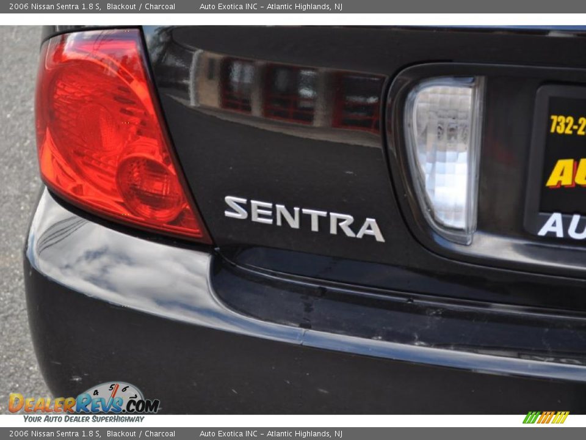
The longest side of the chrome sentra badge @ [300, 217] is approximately 0.20 m.
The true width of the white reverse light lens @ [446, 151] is 0.09 m.
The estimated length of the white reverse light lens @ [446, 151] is 0.20 m.
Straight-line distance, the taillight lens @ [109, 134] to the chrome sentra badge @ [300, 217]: 0.28 m.
